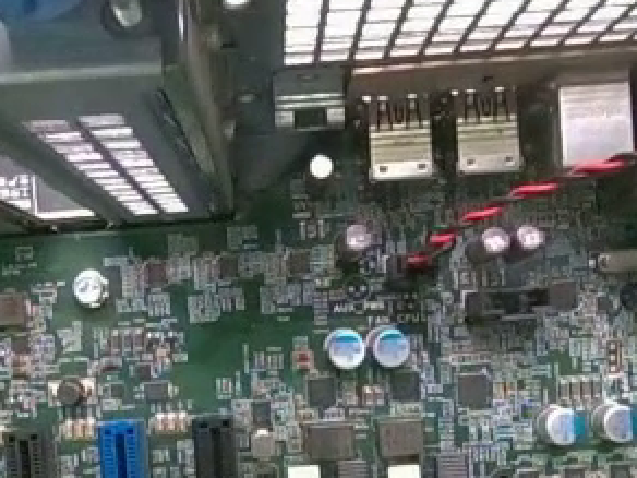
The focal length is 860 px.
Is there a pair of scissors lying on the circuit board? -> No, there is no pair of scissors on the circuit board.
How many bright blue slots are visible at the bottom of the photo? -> There is one bright blue slot.
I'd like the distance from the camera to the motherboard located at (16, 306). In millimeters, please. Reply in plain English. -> In this image, the depth of the motherboard located at (16, 306) is roughly 186 millimetres.
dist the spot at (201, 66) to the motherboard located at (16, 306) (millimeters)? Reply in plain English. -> Between the spot at (201, 66) and the motherboard located at (16, 306), the distance is 104 millimetres.
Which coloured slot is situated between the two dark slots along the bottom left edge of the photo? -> The blue slot is situated between the two dark slots.
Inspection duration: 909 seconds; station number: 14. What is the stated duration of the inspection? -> 909 seconds
